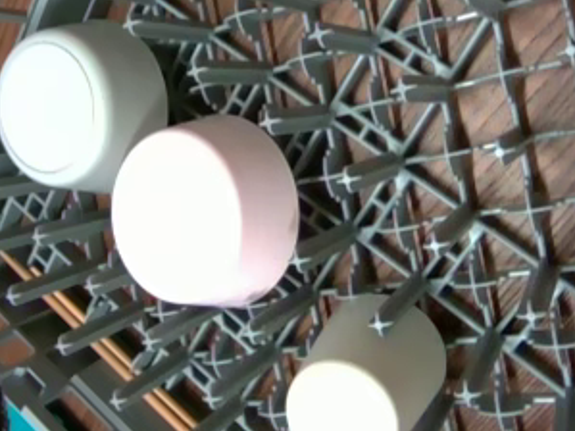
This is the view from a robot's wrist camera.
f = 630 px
The 3D distance between pixel (531, 424) and pixel (187, 16) comes to thirty-four centimetres.
Of the two, pixel (327, 154) and pixel (489, 8), the one nearest the camera is pixel (489, 8).
The estimated depth of pixel (104, 199) from the camera is forty-nine centimetres.
The camera is separated from pixel (112, 245) by fifty centimetres.
Pixel (104, 199) lies at a distance from pixel (327, 154) of about twenty centimetres.
